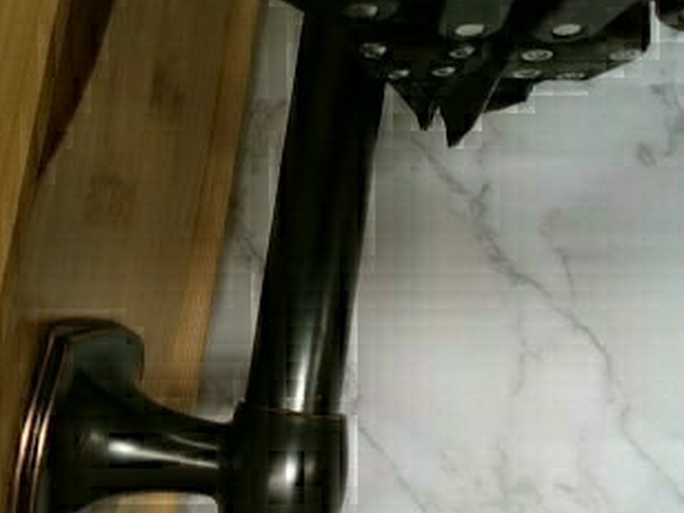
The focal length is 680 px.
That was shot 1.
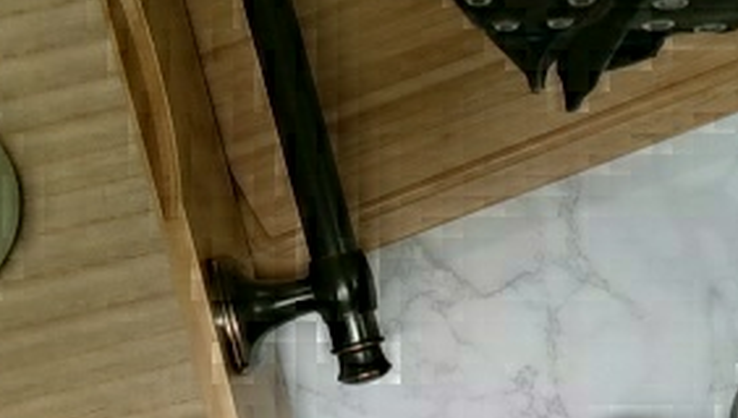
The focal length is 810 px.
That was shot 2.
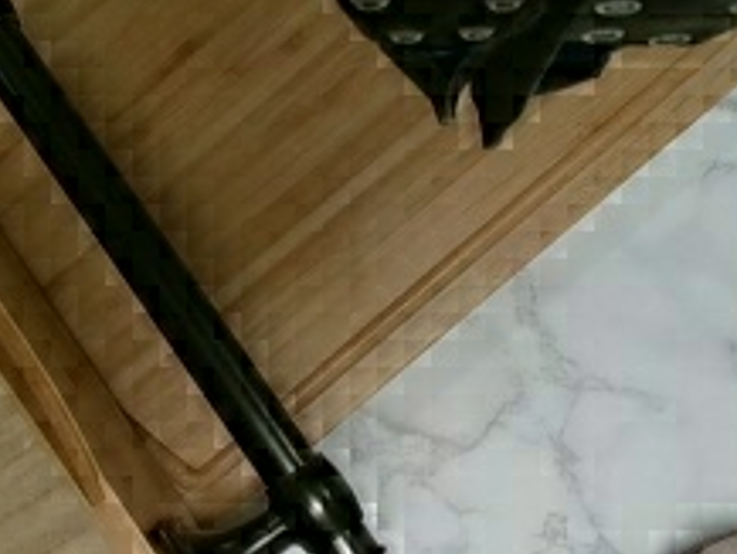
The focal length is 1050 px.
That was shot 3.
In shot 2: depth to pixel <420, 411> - 43 centimeters.
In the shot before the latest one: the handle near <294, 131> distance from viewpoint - 36 centimeters.
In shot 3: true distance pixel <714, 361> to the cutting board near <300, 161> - 20 centimeters.
